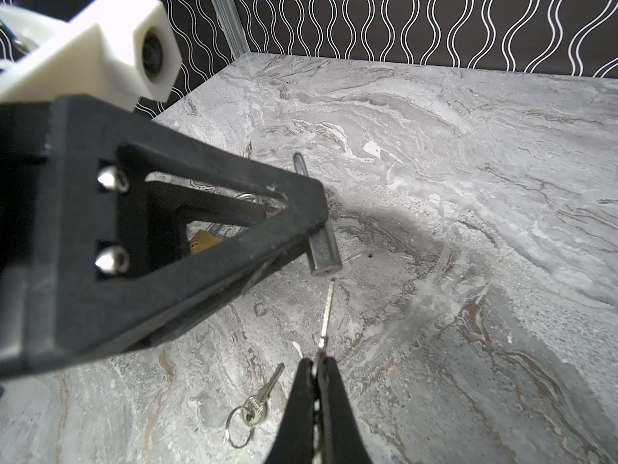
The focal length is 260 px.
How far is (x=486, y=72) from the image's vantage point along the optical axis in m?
0.38

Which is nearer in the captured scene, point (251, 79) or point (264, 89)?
point (264, 89)

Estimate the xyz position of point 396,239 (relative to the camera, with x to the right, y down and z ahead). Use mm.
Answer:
(87, 7, 255)

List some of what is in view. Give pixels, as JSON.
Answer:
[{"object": "key", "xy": [327, 309]}, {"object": "ring", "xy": [227, 425]}]

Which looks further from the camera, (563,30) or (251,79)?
(251,79)

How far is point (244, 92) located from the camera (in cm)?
52.3

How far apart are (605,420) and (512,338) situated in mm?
55

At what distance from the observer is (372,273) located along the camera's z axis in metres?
0.24

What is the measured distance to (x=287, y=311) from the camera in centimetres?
23.9

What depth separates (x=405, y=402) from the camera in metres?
0.18

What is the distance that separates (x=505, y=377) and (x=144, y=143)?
0.24 meters

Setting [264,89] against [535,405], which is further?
[264,89]

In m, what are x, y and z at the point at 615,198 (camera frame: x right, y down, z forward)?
(0.280, -0.028, 0.228)

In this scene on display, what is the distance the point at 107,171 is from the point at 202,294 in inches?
1.54

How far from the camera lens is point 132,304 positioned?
0.06 meters

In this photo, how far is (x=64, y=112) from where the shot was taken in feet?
0.23

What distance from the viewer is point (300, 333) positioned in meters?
0.22
